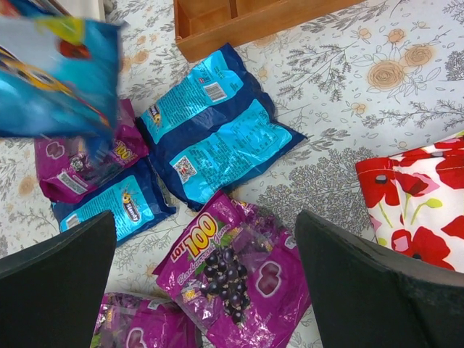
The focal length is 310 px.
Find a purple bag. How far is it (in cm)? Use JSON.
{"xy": [230, 272], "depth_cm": 32.5}
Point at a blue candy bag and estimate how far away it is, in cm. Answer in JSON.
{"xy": [215, 137], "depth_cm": 40.8}
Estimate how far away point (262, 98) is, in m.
0.396
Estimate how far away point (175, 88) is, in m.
0.443
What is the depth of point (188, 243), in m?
0.359
